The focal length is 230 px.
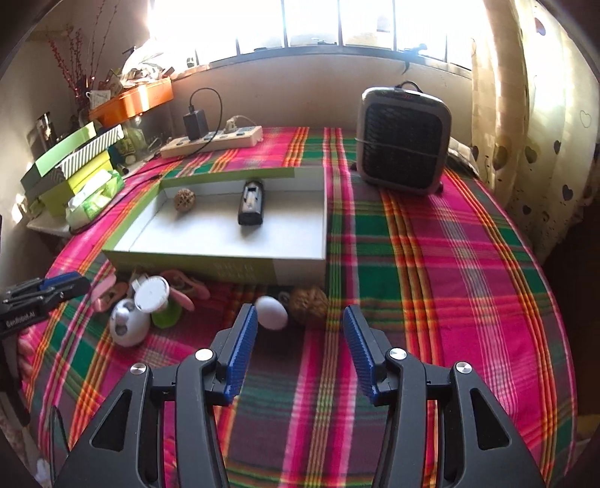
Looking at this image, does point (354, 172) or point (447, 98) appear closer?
point (354, 172)

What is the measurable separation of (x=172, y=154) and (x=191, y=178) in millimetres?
272

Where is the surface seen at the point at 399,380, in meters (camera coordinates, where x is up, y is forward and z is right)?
(-0.043, 0.063, 0.034)

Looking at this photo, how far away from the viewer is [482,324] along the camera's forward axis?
0.144 m

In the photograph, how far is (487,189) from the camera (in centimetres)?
29.6

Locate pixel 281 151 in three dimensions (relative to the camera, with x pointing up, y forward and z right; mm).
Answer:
(186, 401, -32)

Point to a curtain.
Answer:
(531, 112)

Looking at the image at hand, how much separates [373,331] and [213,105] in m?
0.710

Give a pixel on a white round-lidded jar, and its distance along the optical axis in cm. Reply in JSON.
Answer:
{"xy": [152, 294], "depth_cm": 15.3}

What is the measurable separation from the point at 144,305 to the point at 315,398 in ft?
0.464

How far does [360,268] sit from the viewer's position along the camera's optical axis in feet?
0.651

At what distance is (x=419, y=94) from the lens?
0.192 m

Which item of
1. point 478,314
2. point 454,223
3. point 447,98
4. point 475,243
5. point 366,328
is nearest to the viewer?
point 366,328

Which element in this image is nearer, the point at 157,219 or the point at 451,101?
the point at 157,219

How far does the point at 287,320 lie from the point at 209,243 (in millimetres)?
124

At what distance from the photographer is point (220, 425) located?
0.374ft

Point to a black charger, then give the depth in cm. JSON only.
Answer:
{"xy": [195, 124], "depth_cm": 42.8}

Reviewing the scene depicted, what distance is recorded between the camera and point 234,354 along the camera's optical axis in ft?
0.249

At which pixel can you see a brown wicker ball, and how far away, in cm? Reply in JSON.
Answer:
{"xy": [184, 199], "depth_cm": 26.2}

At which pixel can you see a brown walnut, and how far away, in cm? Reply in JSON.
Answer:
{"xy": [309, 301], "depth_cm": 15.3}

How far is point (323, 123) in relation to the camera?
54.9cm

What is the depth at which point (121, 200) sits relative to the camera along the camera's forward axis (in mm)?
340

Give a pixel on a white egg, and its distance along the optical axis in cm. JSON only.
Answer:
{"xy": [272, 311], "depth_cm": 15.1}
